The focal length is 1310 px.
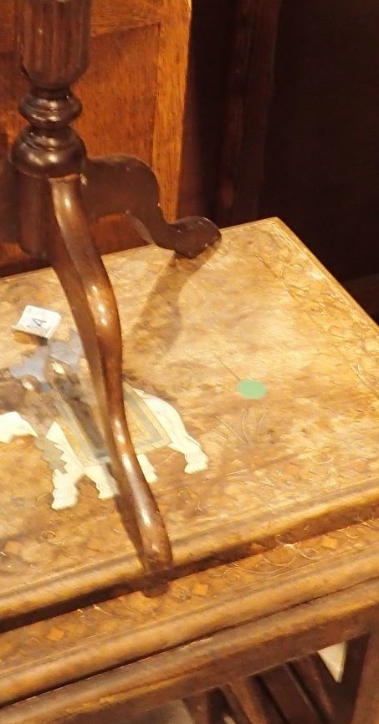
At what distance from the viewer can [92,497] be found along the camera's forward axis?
1.01 m

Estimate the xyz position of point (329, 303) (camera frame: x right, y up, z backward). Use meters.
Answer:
(0.13, 0.05, -1.22)

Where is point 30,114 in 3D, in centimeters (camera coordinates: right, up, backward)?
(-13, 20, -102)

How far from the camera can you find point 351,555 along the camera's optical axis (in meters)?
1.03

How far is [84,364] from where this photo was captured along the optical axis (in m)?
1.13

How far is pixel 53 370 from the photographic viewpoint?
1118mm

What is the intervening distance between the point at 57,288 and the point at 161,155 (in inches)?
10.4

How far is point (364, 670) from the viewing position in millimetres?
1132

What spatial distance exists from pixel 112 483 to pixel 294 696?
1.52 ft

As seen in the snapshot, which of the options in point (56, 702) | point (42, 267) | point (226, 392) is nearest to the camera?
point (56, 702)

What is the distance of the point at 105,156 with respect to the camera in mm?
1152

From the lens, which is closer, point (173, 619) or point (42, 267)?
point (173, 619)

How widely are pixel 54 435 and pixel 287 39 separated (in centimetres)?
68

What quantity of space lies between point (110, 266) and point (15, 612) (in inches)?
16.8

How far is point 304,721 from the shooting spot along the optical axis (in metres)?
1.37

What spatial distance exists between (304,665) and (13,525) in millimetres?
494

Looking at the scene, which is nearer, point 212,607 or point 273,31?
point 212,607

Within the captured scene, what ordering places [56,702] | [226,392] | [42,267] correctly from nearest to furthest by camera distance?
1. [56,702]
2. [226,392]
3. [42,267]

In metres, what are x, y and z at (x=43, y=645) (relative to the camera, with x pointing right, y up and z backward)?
(-0.10, -0.20, -0.94)

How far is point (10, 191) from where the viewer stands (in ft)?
3.53

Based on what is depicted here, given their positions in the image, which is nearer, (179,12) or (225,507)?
(225,507)

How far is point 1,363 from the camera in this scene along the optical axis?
3.66 feet

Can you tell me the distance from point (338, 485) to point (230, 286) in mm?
268
